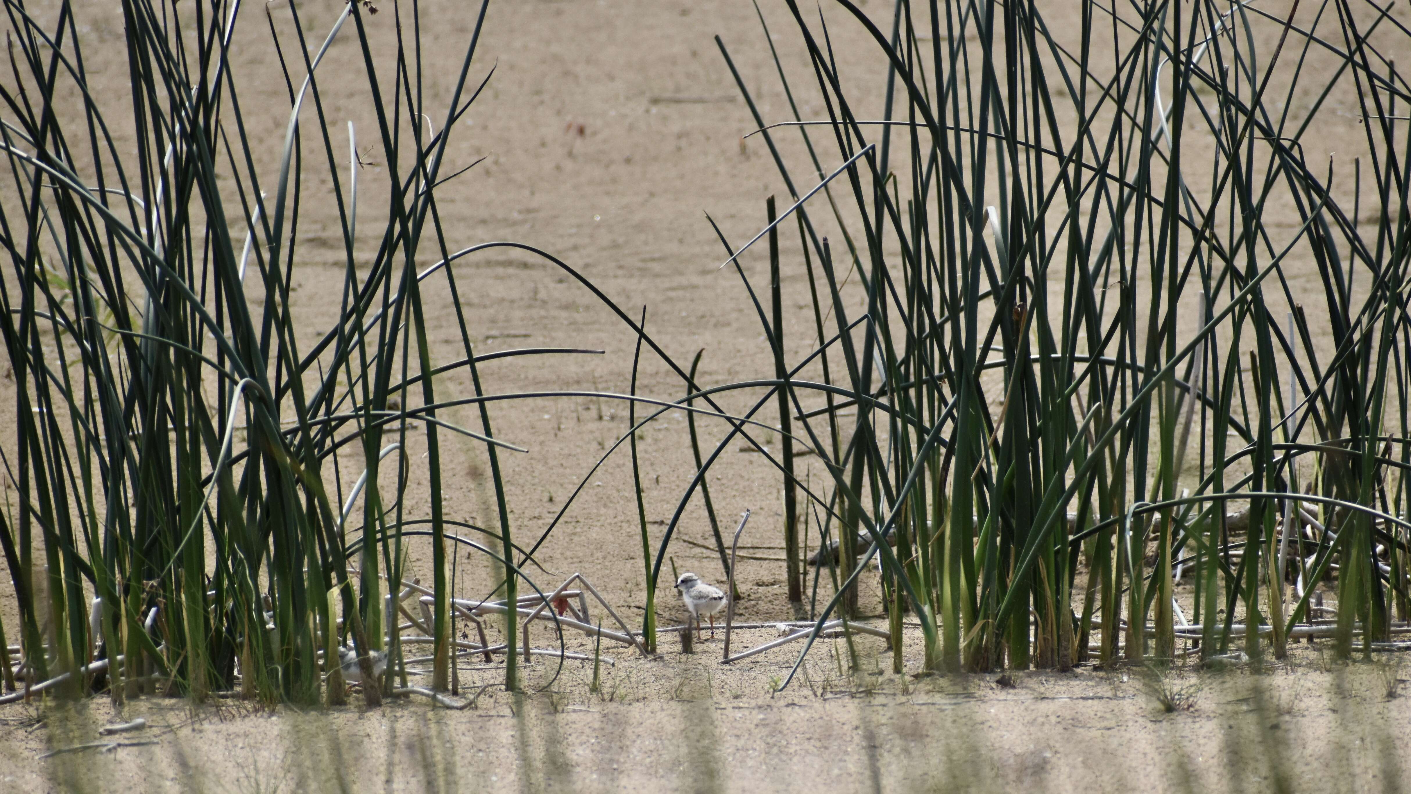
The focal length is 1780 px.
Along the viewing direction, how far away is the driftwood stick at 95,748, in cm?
221
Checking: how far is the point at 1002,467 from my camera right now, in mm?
2419
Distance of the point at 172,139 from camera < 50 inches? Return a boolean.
False
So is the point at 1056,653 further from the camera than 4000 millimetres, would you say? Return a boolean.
False
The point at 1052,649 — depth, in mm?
2437
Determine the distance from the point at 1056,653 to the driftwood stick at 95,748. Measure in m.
1.27
